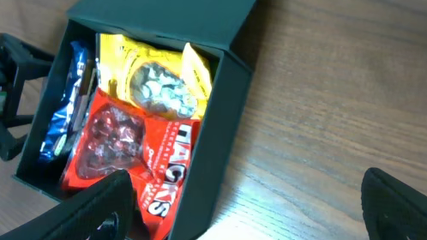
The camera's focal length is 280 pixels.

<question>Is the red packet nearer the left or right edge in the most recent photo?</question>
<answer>Left</answer>
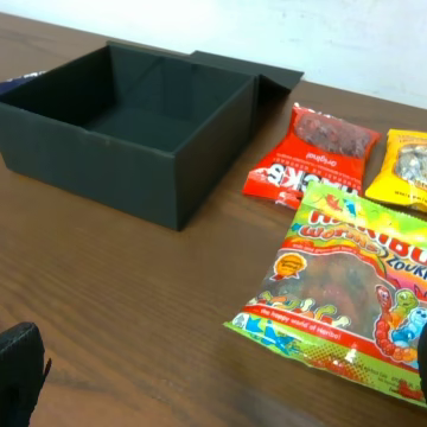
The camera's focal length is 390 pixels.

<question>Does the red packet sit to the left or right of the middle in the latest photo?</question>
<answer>Right</answer>
